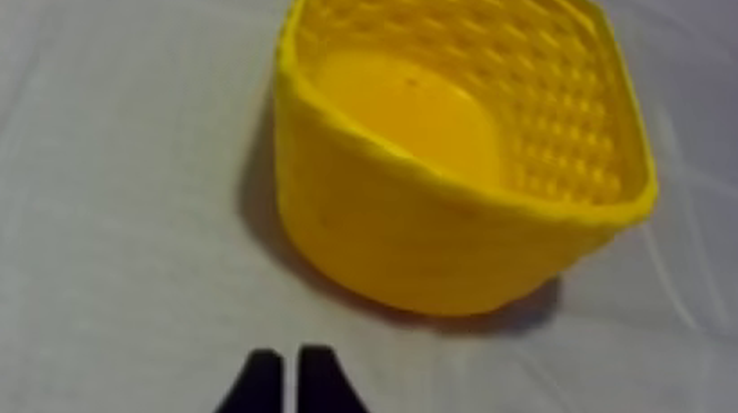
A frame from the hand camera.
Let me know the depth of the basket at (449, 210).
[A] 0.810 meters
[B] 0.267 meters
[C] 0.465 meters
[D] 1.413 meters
B

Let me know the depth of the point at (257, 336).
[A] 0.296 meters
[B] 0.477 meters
A

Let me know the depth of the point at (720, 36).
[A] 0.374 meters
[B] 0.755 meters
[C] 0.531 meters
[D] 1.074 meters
B

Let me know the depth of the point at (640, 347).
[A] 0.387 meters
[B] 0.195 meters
A

